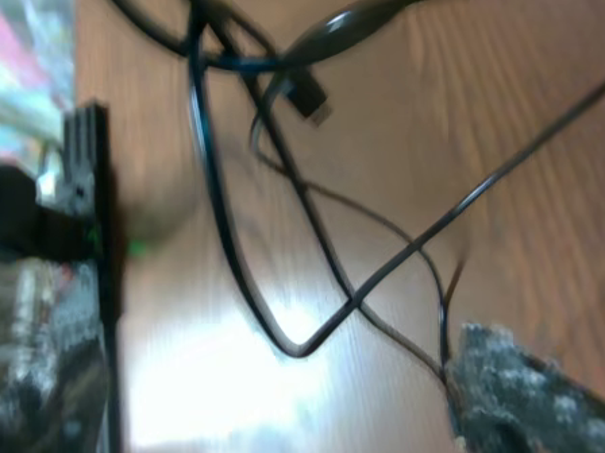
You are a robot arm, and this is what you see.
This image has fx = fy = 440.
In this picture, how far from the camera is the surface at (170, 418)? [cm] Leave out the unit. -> 41.7
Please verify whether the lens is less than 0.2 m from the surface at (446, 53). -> nope
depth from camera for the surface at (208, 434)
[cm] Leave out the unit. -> 39.8
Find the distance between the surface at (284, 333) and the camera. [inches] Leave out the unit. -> 15.6
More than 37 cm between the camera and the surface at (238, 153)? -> yep
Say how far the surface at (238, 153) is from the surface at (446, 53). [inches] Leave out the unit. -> 9.0
